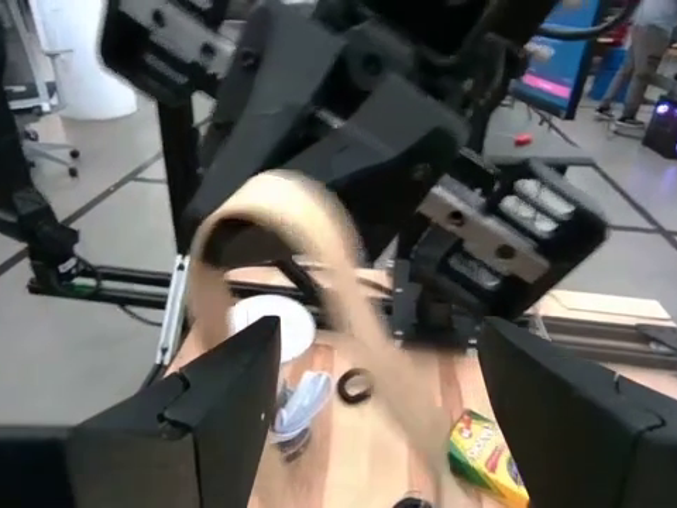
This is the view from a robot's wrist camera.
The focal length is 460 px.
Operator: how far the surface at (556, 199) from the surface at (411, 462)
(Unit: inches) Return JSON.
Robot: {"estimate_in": 17}
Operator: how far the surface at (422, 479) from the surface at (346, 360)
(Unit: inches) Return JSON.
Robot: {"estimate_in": 8}
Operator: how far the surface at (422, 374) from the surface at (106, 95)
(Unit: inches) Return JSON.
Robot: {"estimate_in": 166}
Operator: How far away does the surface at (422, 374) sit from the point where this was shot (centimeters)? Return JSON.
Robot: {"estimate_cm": 64}
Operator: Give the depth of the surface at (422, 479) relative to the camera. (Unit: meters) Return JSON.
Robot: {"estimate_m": 0.50}
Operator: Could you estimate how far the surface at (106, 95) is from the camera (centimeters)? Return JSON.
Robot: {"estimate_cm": 395}
